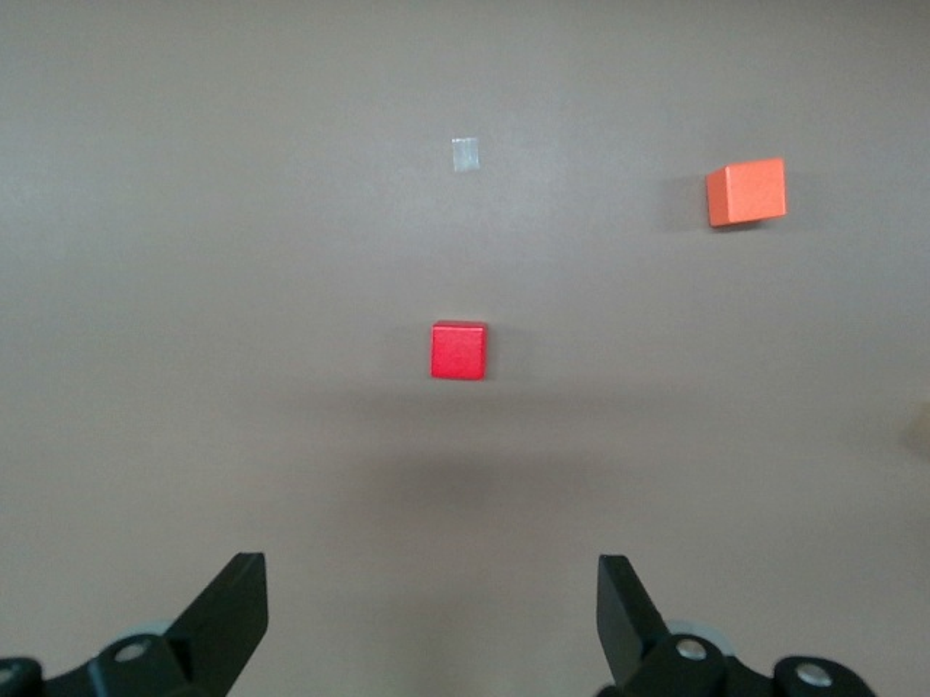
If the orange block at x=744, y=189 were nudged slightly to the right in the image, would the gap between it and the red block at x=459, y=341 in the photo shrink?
no
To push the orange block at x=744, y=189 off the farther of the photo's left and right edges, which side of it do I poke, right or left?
right
